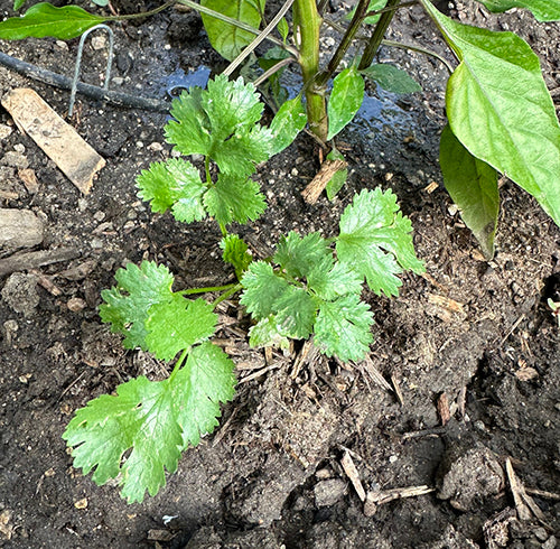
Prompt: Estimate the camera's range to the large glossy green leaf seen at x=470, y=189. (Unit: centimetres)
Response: Approximately 40.7 cm.

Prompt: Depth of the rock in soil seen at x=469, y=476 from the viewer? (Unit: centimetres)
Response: Approximately 37.8 cm.

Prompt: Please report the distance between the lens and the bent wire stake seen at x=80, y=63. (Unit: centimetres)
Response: Approximately 46.5 cm.

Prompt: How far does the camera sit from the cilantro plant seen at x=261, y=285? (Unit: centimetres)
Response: Approximately 36.2 cm.

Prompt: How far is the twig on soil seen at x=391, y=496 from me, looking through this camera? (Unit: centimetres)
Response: Approximately 38.1 cm.

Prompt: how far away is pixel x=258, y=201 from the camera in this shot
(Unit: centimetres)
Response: Approximately 37.5 cm.

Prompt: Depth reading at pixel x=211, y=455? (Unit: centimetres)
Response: Approximately 38.6 cm.

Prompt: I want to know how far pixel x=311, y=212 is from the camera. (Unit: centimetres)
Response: Approximately 43.3 cm.

